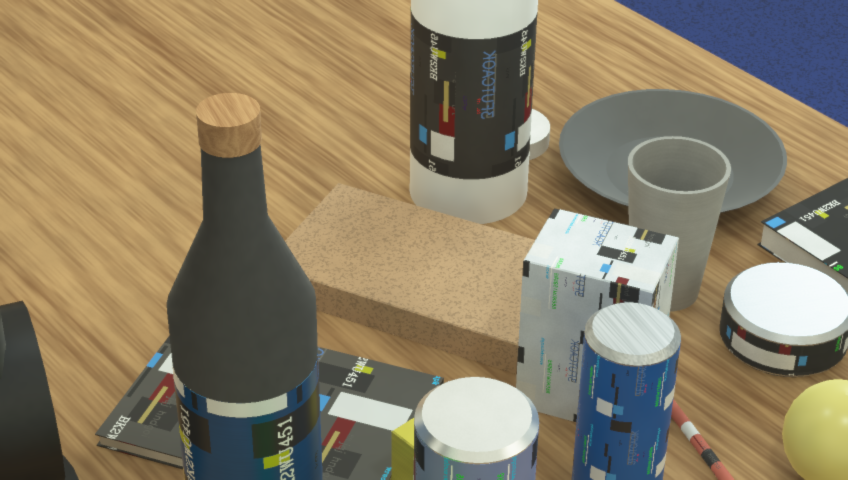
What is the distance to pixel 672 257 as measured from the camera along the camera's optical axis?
102.5cm

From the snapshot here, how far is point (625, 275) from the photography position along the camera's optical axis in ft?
3.278

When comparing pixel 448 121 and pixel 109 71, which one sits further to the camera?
pixel 109 71

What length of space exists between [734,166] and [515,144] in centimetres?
19.0

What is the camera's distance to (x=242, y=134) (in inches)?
31.14

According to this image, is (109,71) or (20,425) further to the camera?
(109,71)

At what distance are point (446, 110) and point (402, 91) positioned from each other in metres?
0.205

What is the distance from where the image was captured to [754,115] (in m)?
1.313

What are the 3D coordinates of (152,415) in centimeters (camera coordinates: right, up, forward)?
(-16.9, -10.9, 105.5)

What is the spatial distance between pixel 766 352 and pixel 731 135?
0.880 feet

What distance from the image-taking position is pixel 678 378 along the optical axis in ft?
3.619

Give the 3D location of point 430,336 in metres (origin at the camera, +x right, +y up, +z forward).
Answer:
(0.004, -0.064, 1.120)

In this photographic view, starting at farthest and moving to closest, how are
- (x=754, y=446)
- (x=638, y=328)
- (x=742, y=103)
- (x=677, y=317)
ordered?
(x=742, y=103) → (x=677, y=317) → (x=754, y=446) → (x=638, y=328)

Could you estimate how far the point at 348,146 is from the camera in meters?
1.317

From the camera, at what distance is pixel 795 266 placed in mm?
1143

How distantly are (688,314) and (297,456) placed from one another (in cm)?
36.4

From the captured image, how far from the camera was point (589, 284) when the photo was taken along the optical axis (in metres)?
1.001
